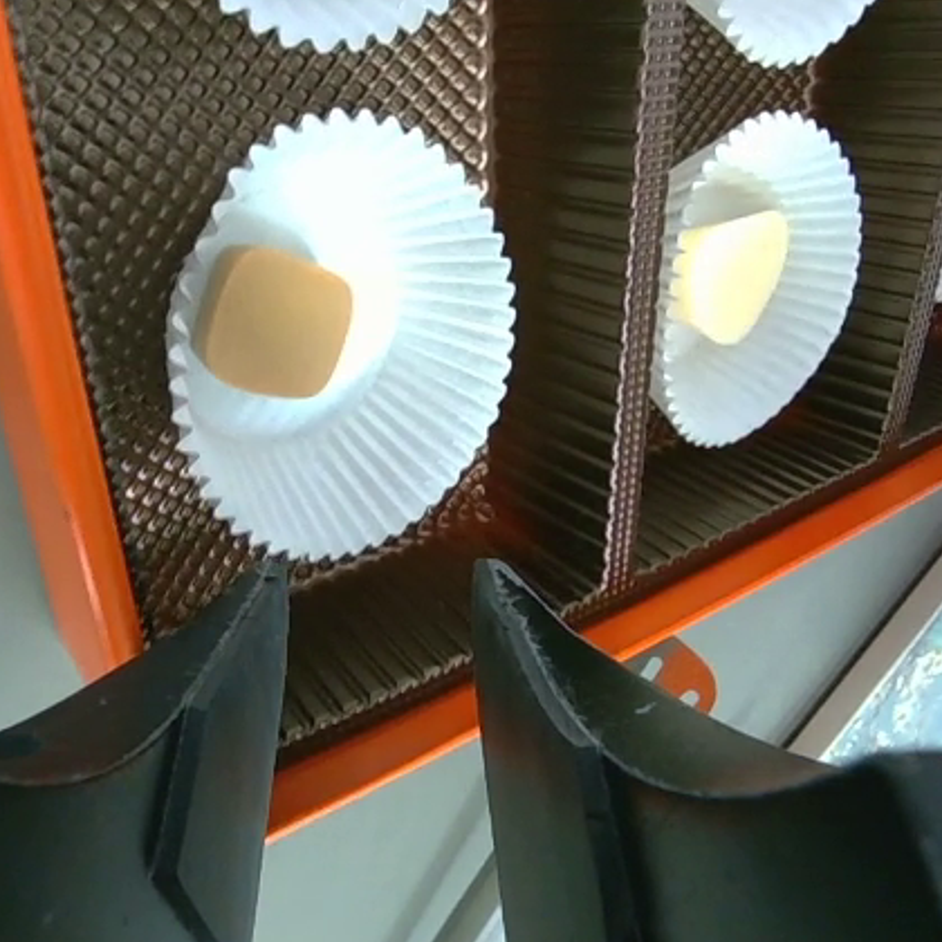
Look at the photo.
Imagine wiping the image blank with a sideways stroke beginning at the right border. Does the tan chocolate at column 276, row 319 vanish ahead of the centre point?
no
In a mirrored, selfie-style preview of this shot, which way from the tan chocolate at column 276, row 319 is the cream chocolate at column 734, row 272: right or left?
left
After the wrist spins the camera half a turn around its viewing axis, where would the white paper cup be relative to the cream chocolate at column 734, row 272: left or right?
right
